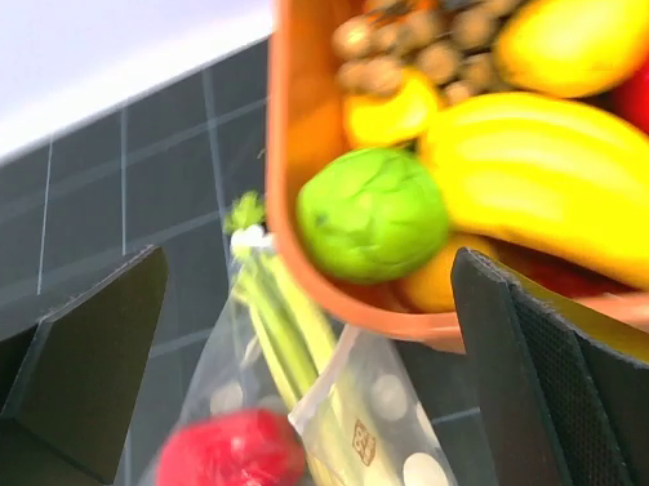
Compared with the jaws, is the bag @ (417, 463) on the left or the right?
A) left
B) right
B

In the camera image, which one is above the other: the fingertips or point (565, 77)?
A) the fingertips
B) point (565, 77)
B

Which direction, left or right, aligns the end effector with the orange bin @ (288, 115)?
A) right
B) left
B

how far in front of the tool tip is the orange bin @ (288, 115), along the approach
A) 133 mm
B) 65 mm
A

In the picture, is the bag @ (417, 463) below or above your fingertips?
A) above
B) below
B

